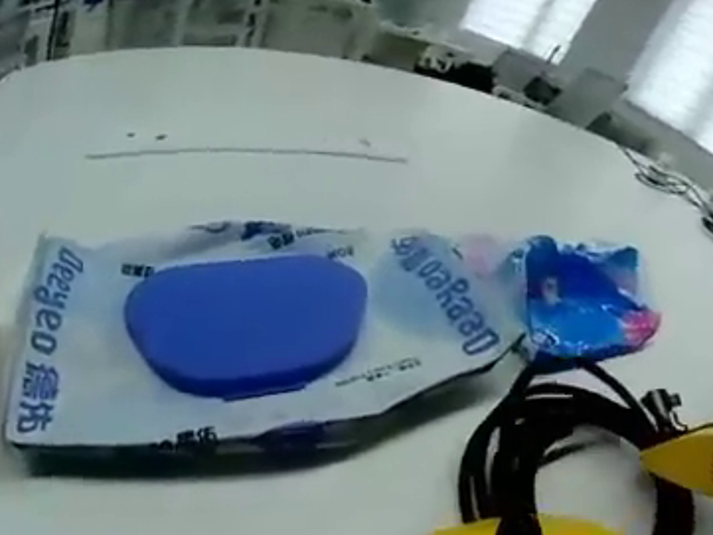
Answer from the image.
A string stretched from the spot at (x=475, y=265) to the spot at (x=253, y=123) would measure 29.3 centimetres.
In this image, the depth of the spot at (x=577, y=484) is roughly 13.6 centimetres.
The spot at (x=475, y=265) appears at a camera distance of 19.8 centimetres.
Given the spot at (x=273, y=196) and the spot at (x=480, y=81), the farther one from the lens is the spot at (x=480, y=81).
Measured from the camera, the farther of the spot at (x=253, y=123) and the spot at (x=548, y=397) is the spot at (x=253, y=123).
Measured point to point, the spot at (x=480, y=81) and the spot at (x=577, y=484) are 258.8 centimetres apart.
